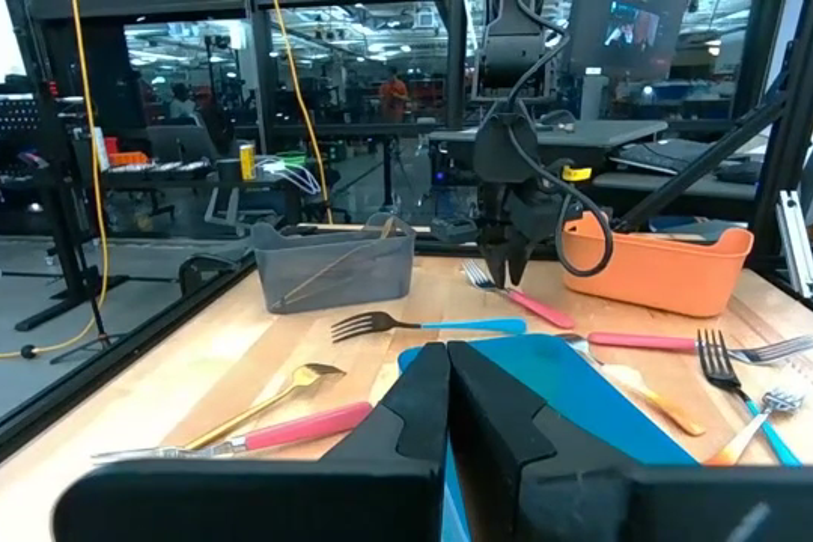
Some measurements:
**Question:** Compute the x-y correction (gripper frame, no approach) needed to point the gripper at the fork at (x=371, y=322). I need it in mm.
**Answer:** 40 millimeters to the left, 171 millimeters down

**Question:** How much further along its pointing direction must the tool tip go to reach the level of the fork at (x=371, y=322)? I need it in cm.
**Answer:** 38.1 centimeters

